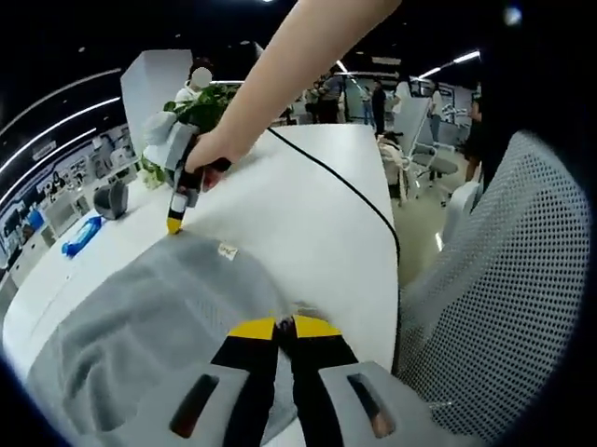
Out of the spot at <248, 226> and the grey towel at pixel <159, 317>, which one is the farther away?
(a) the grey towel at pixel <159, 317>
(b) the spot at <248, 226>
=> (b) the spot at <248, 226>
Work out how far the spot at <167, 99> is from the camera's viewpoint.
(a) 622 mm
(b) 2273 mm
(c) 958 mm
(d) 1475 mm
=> (b) 2273 mm
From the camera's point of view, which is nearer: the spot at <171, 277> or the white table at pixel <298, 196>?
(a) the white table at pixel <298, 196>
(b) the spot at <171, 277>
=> (b) the spot at <171, 277>
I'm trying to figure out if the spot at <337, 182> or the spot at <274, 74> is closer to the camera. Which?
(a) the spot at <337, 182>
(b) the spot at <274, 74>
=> (b) the spot at <274, 74>
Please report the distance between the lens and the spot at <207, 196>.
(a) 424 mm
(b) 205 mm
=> (a) 424 mm
